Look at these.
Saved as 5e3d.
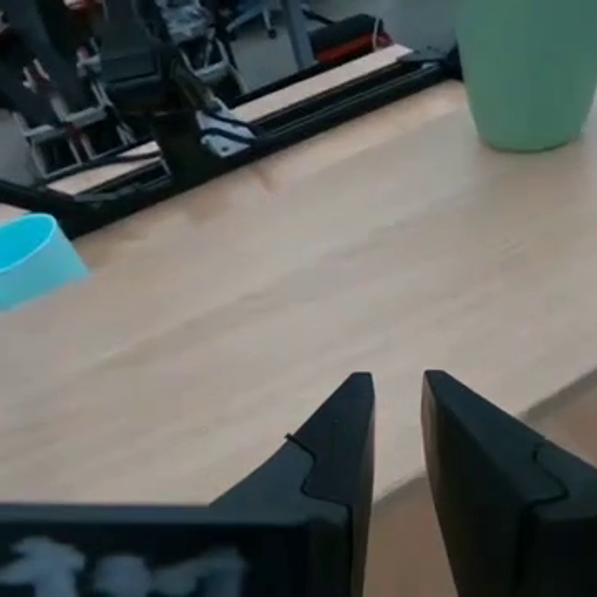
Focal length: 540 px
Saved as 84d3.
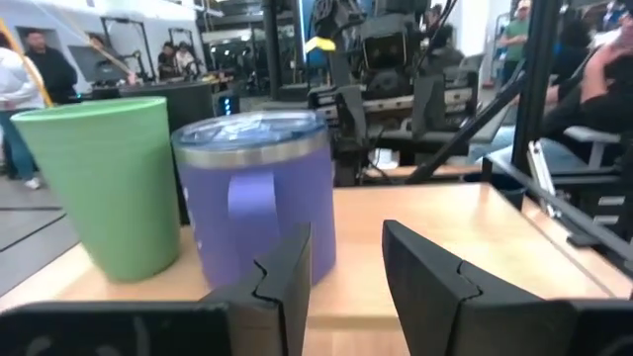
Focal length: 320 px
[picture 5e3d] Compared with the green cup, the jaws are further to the left in the image.
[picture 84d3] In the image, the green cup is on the left.
